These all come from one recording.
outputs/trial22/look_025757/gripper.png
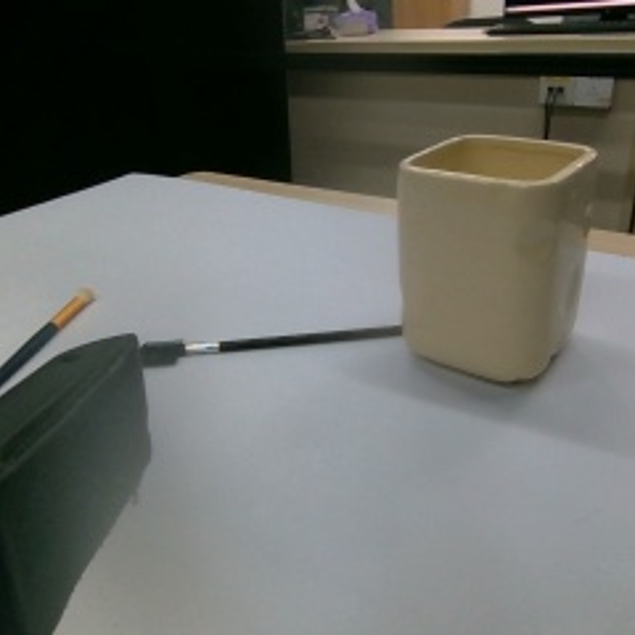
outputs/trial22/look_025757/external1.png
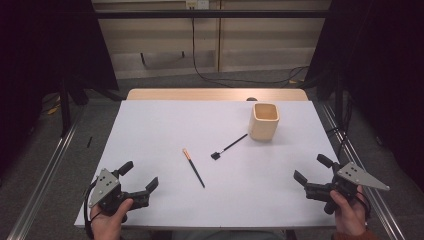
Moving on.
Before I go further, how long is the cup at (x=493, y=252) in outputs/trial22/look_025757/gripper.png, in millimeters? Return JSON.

{"result_mm": 136}

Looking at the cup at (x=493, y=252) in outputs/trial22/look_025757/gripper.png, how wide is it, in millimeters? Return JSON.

{"result_mm": 95}

